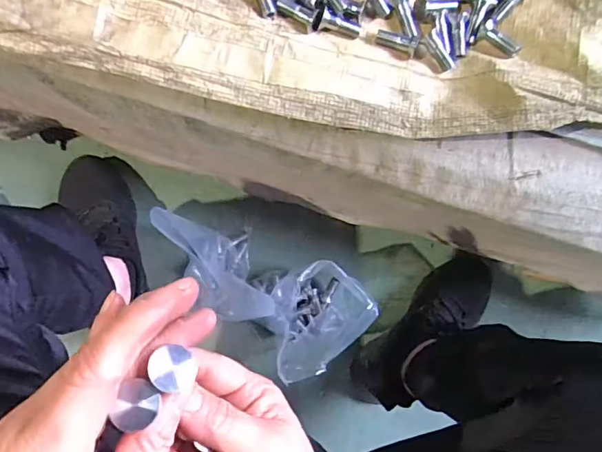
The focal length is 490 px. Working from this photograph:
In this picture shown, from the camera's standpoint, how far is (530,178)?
0.421 m

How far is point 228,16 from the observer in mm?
380

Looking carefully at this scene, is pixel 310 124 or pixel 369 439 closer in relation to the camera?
pixel 310 124

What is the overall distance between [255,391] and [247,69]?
0.240 m

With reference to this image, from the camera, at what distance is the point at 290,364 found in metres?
0.648

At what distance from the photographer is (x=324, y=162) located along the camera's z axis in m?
0.423

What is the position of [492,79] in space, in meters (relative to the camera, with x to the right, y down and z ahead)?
(0.153, -0.117, 0.389)

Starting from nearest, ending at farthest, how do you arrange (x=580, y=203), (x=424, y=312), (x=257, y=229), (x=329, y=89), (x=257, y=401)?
1. (x=257, y=401)
2. (x=329, y=89)
3. (x=580, y=203)
4. (x=424, y=312)
5. (x=257, y=229)

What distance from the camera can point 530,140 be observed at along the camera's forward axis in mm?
424

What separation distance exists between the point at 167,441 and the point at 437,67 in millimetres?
349

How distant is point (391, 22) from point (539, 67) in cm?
12.7

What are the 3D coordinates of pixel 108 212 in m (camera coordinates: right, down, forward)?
(-0.234, -0.016, 0.593)

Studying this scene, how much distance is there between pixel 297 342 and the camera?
2.127ft

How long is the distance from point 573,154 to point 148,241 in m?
0.497

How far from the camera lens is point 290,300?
650 mm

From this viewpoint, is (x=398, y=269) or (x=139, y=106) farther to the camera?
(x=398, y=269)

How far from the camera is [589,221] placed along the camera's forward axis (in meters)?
0.437

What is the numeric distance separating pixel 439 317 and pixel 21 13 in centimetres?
52.4

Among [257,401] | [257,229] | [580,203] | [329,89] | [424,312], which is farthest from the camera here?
[257,229]

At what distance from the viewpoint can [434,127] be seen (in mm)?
383

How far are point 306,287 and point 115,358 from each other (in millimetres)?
490

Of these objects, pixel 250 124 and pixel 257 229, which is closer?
pixel 250 124

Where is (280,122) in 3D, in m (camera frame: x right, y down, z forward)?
(-0.016, -0.083, 0.395)
